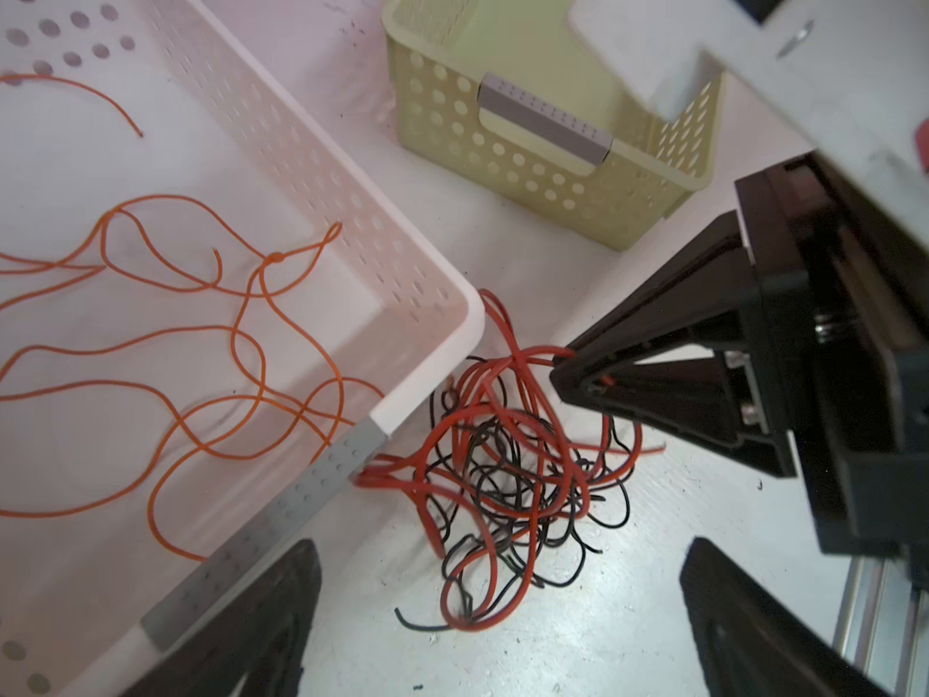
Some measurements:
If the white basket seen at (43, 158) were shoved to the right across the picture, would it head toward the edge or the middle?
The middle
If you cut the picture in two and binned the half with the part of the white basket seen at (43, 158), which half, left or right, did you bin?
Left
